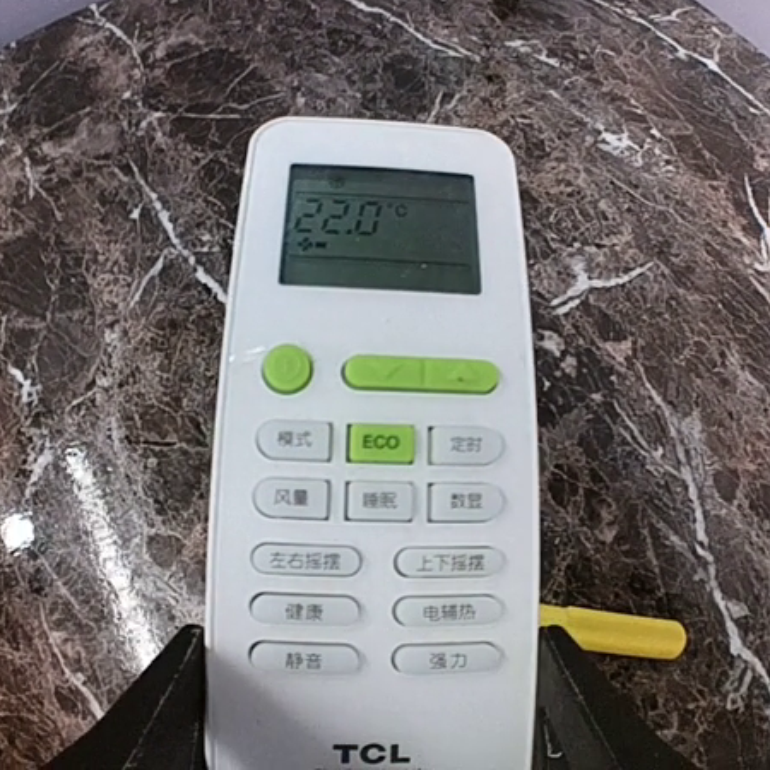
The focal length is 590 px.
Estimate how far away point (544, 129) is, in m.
0.339
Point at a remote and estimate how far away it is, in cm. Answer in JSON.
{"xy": [373, 623], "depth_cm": 8.6}
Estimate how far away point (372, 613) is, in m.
0.086
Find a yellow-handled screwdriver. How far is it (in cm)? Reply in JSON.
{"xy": [620, 633], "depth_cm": 19.9}
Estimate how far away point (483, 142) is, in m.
0.116
